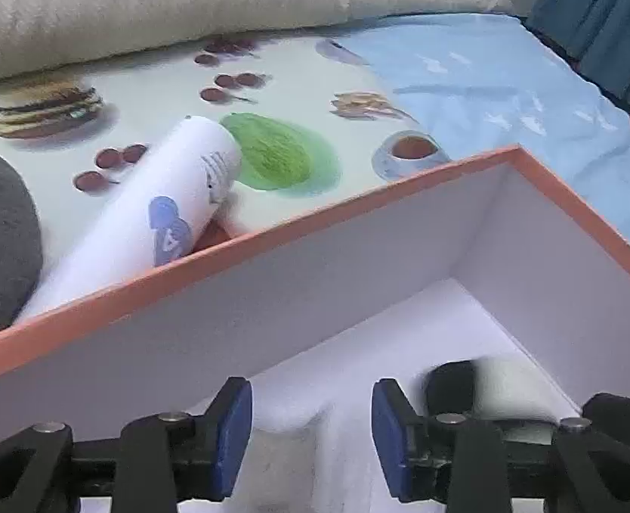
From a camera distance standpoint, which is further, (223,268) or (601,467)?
(223,268)

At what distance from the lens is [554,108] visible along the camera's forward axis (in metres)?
0.609

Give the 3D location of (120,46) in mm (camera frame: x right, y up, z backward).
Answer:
(-170, 183, -451)

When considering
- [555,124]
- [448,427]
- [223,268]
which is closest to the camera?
[448,427]

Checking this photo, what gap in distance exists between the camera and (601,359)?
307mm

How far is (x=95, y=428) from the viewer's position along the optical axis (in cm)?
23.1

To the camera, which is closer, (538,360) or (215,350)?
(215,350)

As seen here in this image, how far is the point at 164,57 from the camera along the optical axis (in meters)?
0.486

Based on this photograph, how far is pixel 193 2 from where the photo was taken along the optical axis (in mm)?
462

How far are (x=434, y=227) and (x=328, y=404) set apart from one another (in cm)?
11.4

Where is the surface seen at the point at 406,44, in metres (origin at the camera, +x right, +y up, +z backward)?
(0.104, 0.242, -0.610)

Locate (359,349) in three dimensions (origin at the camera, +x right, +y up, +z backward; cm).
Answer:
(2.6, -5.5, -33.3)

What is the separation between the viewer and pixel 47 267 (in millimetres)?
319

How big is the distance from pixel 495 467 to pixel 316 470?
0.211m

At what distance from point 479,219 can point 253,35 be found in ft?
1.069

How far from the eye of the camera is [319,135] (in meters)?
0.460

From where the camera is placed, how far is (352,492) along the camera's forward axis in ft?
0.901

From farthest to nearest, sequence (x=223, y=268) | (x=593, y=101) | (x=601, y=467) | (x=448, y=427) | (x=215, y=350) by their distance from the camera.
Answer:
(x=593, y=101)
(x=215, y=350)
(x=223, y=268)
(x=448, y=427)
(x=601, y=467)

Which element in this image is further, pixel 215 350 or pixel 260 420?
pixel 260 420

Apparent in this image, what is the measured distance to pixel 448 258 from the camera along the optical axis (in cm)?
35.8

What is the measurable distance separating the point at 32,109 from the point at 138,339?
0.953ft

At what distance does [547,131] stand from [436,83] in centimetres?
13.1

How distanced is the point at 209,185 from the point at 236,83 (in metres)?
0.180
